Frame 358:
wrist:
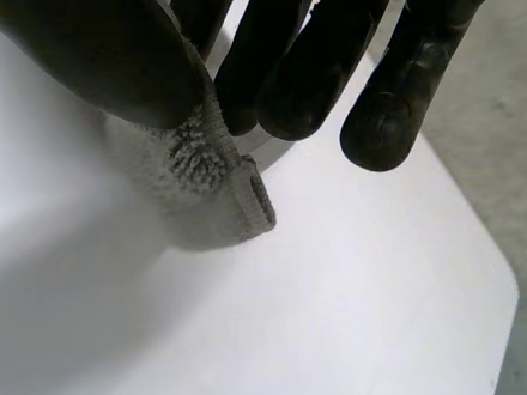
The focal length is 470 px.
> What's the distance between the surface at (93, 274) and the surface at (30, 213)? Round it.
~2 inches.
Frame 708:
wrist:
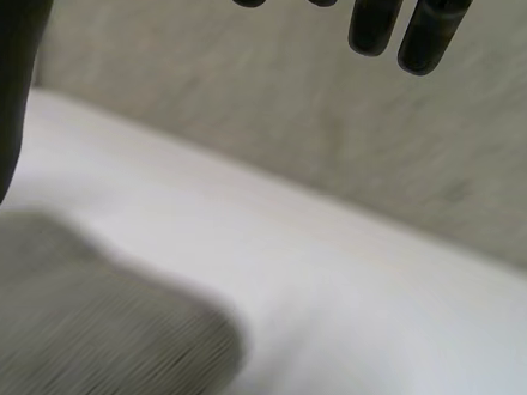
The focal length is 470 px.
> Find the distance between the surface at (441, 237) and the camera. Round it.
~25 inches.
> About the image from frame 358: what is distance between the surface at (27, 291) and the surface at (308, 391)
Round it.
~8 inches.
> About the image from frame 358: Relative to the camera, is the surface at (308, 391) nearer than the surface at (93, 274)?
No.
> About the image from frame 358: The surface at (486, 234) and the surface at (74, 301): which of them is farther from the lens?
The surface at (486, 234).
